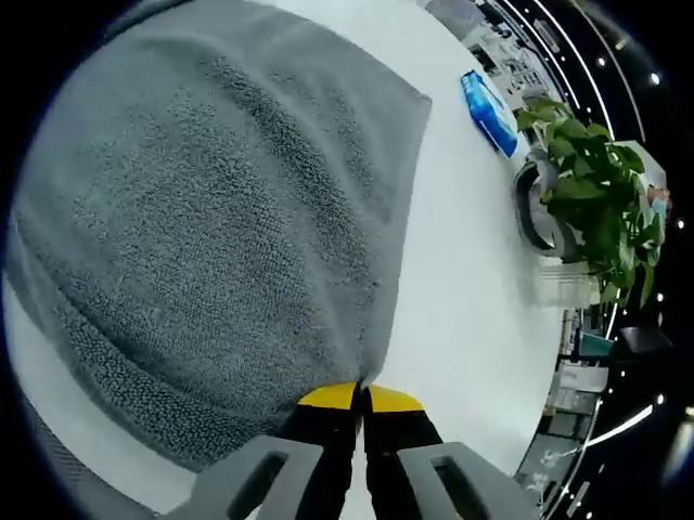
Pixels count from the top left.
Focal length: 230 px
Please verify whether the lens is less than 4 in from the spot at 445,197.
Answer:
no
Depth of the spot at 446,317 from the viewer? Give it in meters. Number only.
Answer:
0.162
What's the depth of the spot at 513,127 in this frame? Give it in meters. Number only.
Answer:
0.285
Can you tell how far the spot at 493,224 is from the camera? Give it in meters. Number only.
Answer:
0.231
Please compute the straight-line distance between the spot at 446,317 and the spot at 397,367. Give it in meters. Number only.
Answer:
0.059
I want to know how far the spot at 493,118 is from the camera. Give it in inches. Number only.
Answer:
9.4
